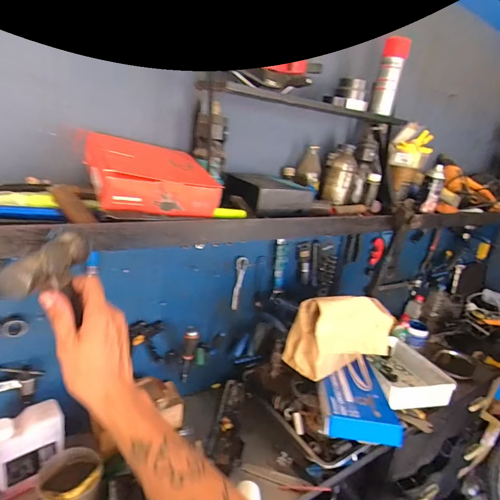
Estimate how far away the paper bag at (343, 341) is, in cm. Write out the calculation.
Endpoints: (285, 340), (389, 340)
Real size ~ 29.1 cm
Size in the image = 389 - 285 = 104 px
Focal length ~ 360 px
Depth = focal length * real size / size in the image = 360 * 29.1 / 104 = 100.7 cm
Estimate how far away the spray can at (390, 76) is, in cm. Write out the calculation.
Endpoints: (400, 35), (379, 114)
Real size ~ 22.1 cm
Size in the image = sqrt((400 - 379)**2 + (114 - 35)**2) = 82 px
Depth = focal length * real size / size in the image = 360 * 22.1 / 82 = 97.0 cm
